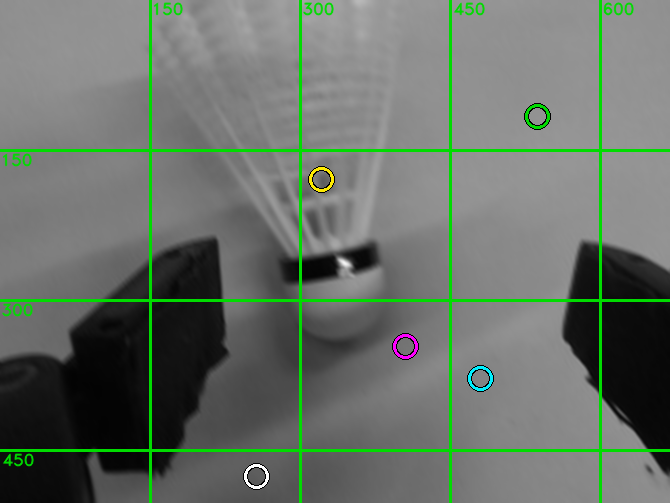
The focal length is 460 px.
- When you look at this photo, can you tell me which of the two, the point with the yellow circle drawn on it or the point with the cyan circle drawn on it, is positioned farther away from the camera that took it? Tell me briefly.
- It's the point with the cyan circle drawn on it.
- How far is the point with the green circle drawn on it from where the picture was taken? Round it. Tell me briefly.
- Somewhere near 16 centimeters.
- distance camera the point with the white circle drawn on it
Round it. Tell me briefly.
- Estimated at 12 centimeters.
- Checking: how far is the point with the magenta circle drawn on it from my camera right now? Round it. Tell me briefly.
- Looks like 13 centimeters.
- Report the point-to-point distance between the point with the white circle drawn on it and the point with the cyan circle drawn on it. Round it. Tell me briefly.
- I'd say 7 centimeters.
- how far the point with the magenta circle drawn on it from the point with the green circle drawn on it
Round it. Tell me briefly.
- roughly 10 centimeters
